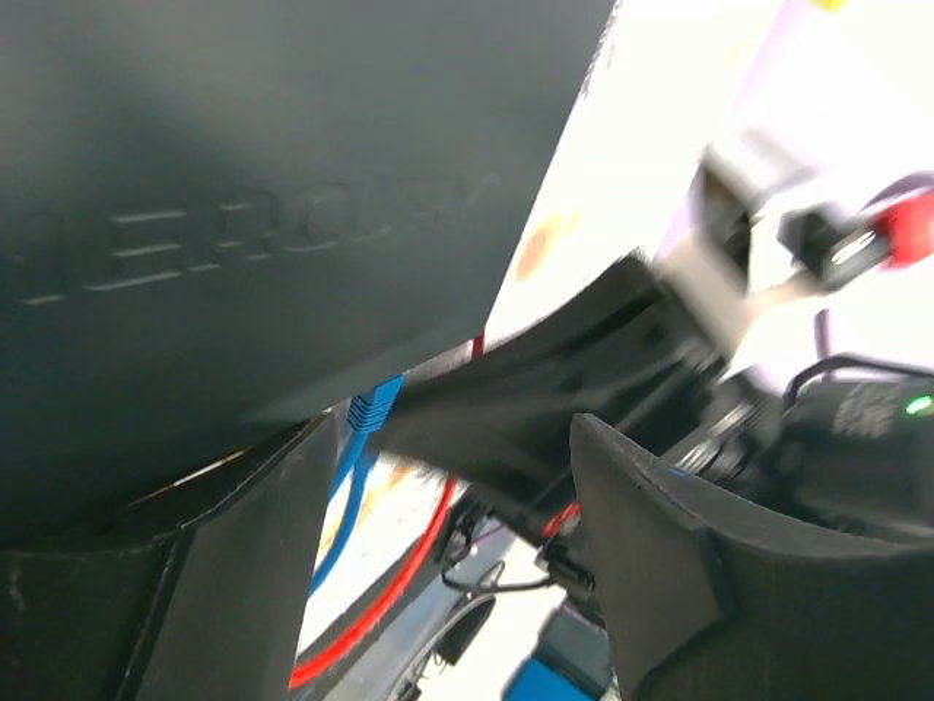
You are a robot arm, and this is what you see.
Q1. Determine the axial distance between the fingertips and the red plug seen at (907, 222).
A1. 5.5 centimeters

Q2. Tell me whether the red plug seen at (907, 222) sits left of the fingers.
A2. no

